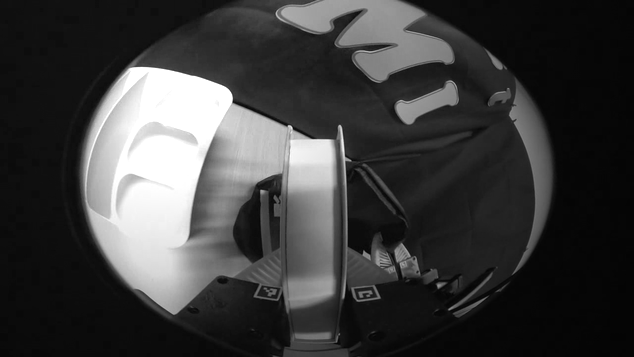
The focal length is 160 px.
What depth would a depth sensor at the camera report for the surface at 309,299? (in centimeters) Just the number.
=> 7.2
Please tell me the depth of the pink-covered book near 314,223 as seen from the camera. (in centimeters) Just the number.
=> 9.1
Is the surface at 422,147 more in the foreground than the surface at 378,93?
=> no
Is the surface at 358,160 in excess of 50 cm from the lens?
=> yes
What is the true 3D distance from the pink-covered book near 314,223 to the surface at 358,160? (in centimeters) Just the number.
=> 77.6
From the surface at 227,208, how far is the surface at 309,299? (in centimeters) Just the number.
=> 30.4
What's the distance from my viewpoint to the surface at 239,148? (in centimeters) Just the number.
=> 37.0
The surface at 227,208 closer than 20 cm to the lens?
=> no
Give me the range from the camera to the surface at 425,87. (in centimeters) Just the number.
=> 29.1
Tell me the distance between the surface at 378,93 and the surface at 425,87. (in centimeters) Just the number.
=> 15.5
